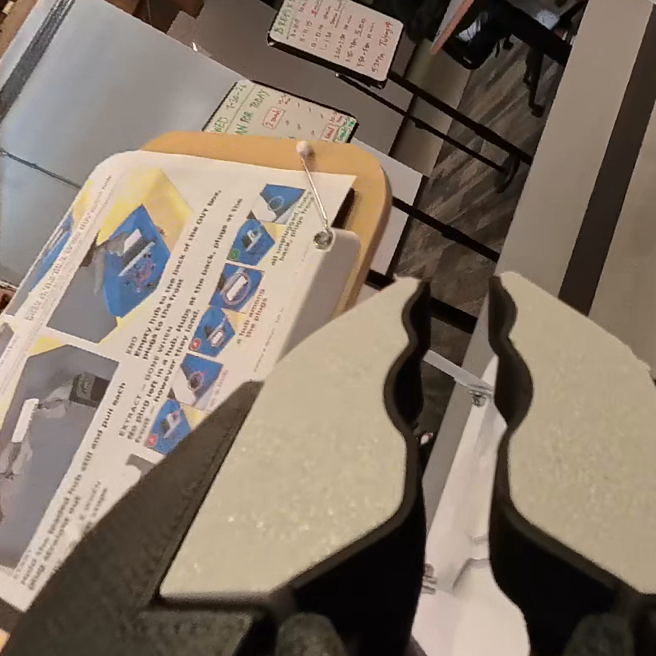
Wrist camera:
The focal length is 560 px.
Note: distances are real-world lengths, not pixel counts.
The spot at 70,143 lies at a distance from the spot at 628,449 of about 4926 millimeters.
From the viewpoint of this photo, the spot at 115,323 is 391 millimeters away.
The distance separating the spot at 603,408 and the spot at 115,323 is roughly 353 millimeters.
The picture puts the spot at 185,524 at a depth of 76 millimeters.
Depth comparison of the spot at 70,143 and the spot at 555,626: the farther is the spot at 70,143.
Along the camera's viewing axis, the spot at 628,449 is 72 millimeters out.
